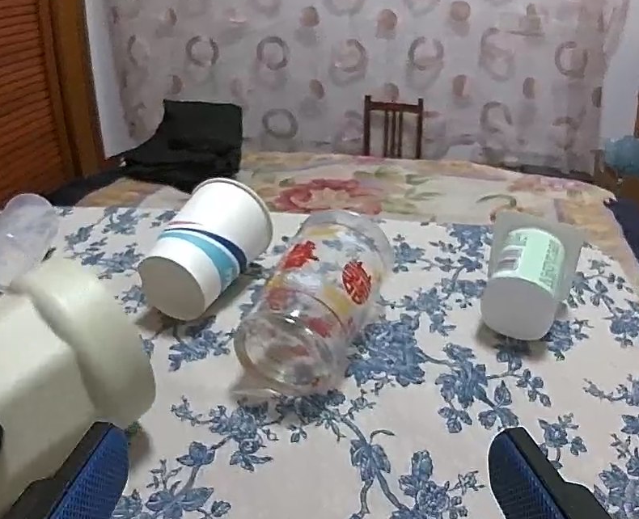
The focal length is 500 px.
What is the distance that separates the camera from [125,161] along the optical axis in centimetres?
128.2

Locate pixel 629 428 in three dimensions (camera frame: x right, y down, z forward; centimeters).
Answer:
(16.6, 8.7, 21.7)

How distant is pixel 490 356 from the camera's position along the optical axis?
276 millimetres

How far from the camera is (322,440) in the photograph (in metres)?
0.23

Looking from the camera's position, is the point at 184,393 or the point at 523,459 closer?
the point at 523,459

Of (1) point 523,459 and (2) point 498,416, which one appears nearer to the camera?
(1) point 523,459

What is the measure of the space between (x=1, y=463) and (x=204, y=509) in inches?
3.49

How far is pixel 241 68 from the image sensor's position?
204.9 centimetres

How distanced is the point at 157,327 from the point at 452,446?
0.640 ft

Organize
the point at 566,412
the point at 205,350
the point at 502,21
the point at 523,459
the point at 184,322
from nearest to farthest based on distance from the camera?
1. the point at 523,459
2. the point at 566,412
3. the point at 205,350
4. the point at 184,322
5. the point at 502,21

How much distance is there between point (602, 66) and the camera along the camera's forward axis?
5.664ft

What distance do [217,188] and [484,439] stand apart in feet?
0.78

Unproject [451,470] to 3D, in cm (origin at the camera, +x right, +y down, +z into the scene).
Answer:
(6.1, 9.5, 20.7)

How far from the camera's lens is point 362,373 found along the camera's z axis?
26.6cm

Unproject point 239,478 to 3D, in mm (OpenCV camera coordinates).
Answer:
(-36, 98, 206)

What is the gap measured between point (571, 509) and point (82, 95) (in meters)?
1.73

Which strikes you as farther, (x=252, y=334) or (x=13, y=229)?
(x=13, y=229)

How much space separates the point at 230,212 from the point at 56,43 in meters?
1.22

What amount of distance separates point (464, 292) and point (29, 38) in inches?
51.12

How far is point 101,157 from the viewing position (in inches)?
86.42

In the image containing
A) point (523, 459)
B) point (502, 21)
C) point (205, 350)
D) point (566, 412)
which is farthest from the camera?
point (502, 21)

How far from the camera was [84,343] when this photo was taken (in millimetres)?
182

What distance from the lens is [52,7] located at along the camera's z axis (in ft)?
3.66
